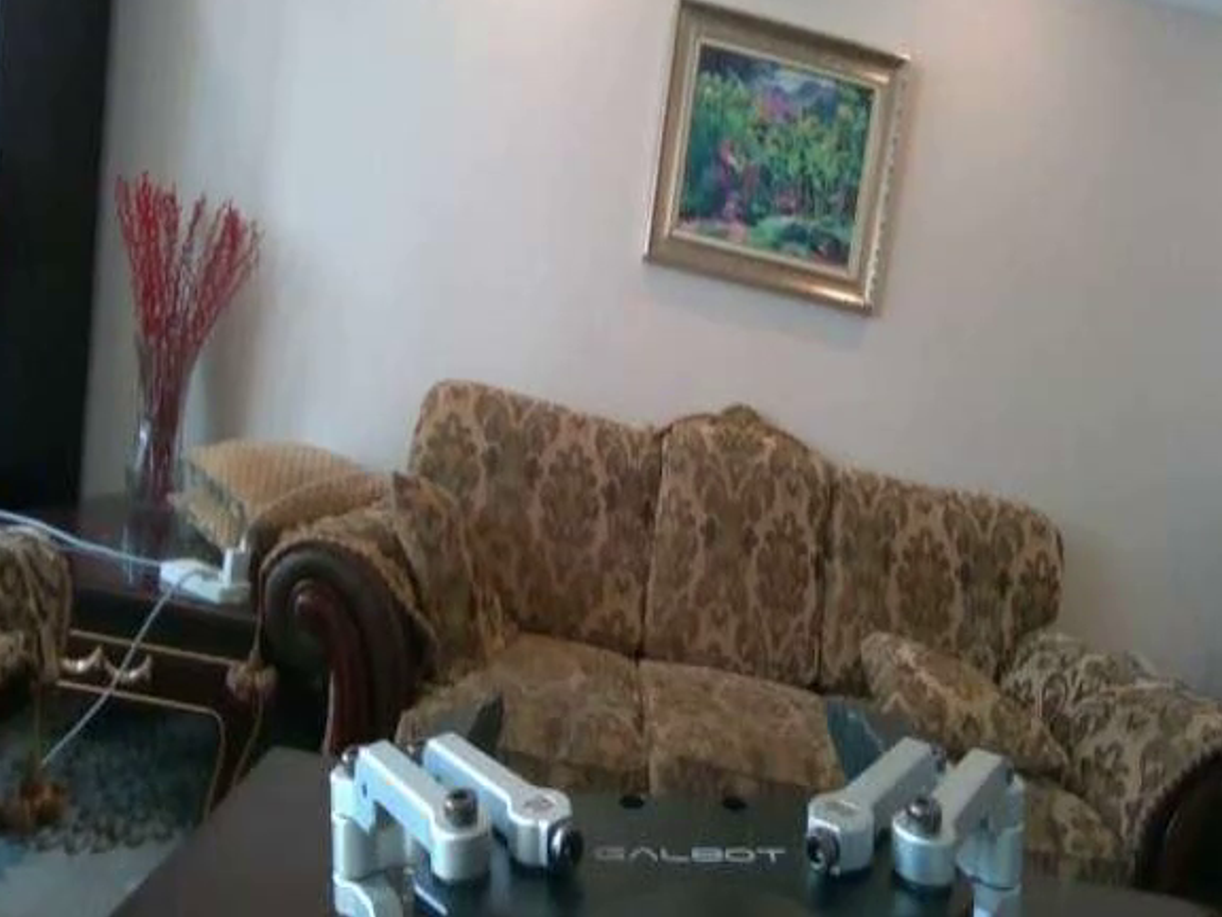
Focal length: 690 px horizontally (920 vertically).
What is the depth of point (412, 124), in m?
2.244
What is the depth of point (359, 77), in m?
2.227
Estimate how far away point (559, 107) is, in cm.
225.6
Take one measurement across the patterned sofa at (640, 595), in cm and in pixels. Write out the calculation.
Physical size ≈ 207.7 cm
Edge pixels: (288, 535), (1181, 688)
Size in the image = √((1181 - 288)² + (688 - 535)²) = 906 px
